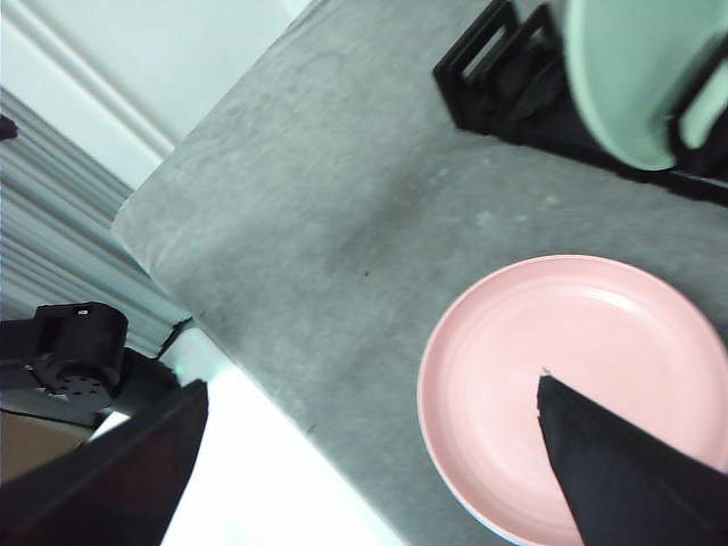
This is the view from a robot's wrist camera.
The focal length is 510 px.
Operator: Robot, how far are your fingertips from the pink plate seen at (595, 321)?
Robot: about 30.7cm
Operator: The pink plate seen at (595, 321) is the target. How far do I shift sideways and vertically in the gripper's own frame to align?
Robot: 16.5cm to the right, 10.1cm down
